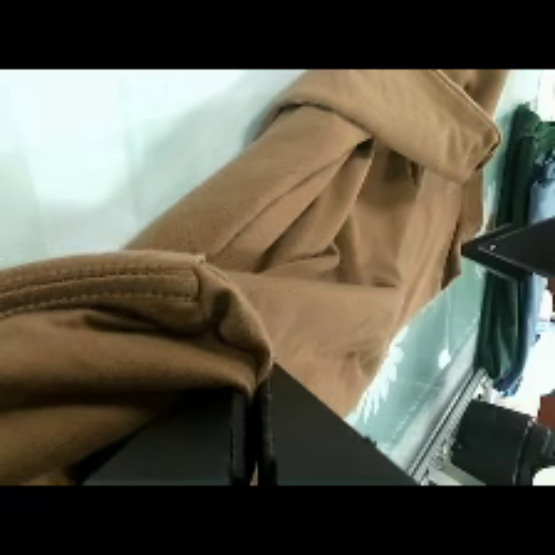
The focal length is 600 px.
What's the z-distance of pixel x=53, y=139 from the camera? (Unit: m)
Approximately 0.192 m

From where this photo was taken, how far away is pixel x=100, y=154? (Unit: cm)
Approximately 20.9 cm

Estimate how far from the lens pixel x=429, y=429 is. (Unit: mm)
Approximately 651 mm

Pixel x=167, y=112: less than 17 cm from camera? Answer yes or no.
No

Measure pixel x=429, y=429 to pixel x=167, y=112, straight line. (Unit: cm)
Approximately 52.5 cm

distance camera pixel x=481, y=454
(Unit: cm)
Approximately 71.1 cm

